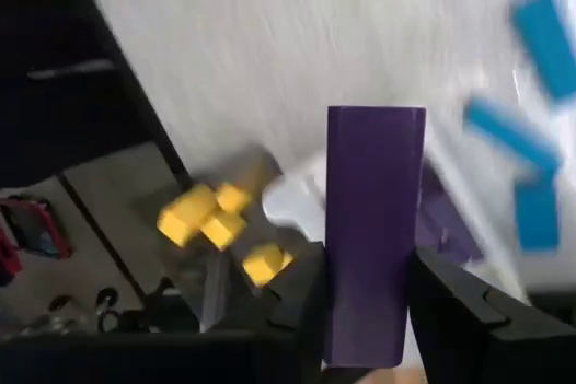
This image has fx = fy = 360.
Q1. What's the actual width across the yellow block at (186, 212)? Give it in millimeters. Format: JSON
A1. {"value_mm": 38}

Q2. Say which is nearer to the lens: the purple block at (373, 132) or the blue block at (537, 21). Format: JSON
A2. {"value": "purple block"}

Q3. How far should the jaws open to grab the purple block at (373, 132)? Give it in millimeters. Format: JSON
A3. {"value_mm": 23}

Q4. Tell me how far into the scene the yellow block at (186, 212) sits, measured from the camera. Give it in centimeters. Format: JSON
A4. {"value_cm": 36.3}

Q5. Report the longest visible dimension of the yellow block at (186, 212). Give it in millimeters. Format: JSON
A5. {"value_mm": 65}

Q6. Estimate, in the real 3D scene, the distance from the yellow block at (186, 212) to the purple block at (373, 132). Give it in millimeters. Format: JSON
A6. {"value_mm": 321}

